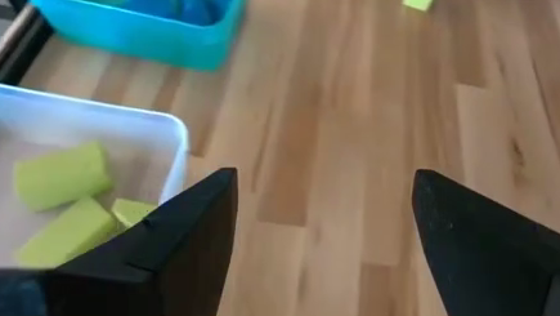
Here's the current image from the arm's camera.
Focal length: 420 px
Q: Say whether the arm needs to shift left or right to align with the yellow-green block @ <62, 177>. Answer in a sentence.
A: With respect to the fingers, the yellow-green block @ <62, 177> is located on the left.
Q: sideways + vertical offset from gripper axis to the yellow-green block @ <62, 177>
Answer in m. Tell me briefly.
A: Shift 0.178 meters to the left and 0.087 meters down.
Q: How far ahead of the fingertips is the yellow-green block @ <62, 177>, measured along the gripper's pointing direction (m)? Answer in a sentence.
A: Along the gripper's pointing direction, the yellow-green block @ <62, 177> lies ahead of the fingertips by 0.169 meters.
